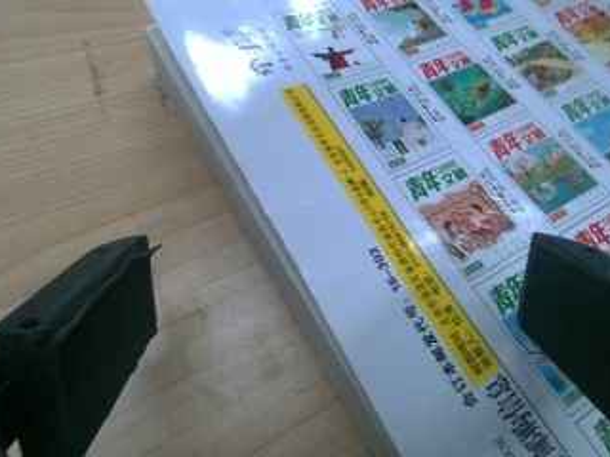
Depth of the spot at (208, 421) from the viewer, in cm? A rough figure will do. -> The camera is 10 cm from the spot at (208, 421).
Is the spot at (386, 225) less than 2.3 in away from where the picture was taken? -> no
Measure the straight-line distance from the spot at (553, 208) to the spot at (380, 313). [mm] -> I get 64 mm.
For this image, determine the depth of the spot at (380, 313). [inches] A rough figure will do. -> Somewhere near 4 in.
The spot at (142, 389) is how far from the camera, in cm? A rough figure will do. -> I'd estimate 11 cm.
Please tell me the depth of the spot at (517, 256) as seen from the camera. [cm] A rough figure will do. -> Depth: 11 cm.
